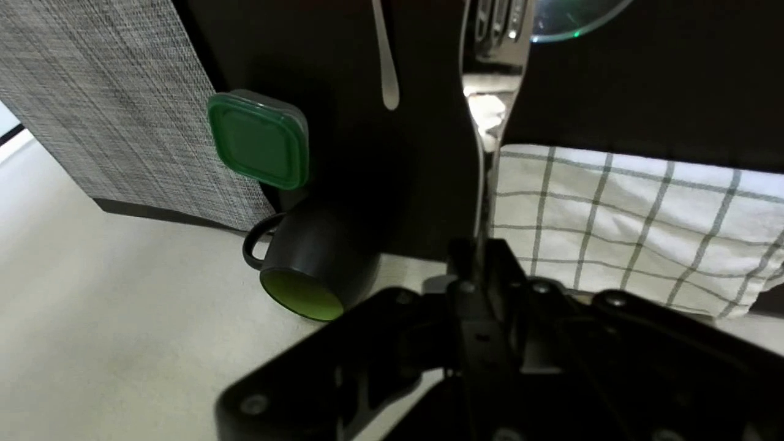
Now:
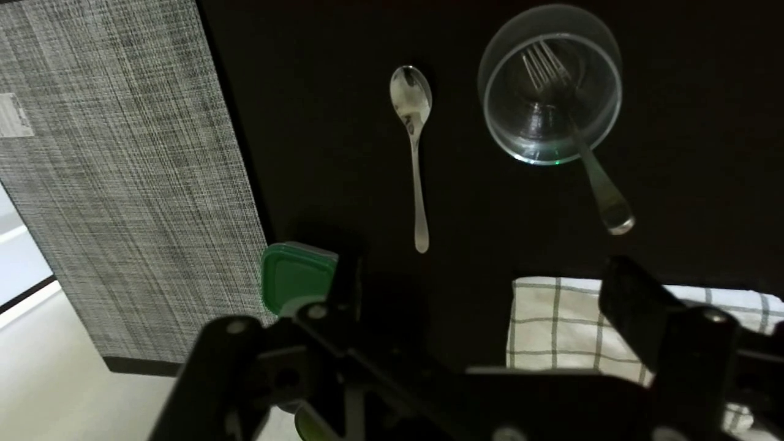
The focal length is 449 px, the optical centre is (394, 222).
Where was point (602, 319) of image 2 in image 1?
[599, 197]
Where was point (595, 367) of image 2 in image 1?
[583, 246]
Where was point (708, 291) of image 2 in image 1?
[736, 172]
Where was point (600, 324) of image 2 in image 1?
[595, 203]
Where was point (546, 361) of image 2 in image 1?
[528, 236]
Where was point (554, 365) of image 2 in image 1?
[537, 240]
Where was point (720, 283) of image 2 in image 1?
[756, 164]
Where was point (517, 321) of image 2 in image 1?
[499, 193]
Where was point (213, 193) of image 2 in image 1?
[138, 25]
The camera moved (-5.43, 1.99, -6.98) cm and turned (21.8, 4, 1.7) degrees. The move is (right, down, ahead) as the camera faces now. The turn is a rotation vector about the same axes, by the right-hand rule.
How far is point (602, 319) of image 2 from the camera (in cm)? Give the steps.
Same point in image 1: (599, 197)
Lens distortion: small
With the camera's turn undone = (599, 197) rotated by (-21.8, -4, -1.7) degrees = (573, 365)
Disparity in y = 365 − 319 = 46 px
Pixels from centre = 365 − 222 = 143 px
Depth = (focal length × move down − pixels from centre × move ahead) / disparity = (449 × 1.99 − 143 × (-6.98)) / 46 = (893.51 − (-998.14)) / 46 = 1891.65 / 46 = 41.1 cm
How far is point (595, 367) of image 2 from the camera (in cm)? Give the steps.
Same point in image 1: (583, 246)
Lens distortion: small
With the camera's turn undone = (583, 246) rotated by (-21.8, -4, -1.7) degrees = (566, 421)
Disparity in y = 421 − 367 = 54 px
Pixels from centre = 421 − 222 = 199 px
Depth = (focal length × move down − pixels from centre × move ahead) / disparity = (449 × 1.99 − 199 × (-6.98)) / 54 = (893.51 − (-1389.02)) / 54 = 2282.53 / 54 = 42.3 cm
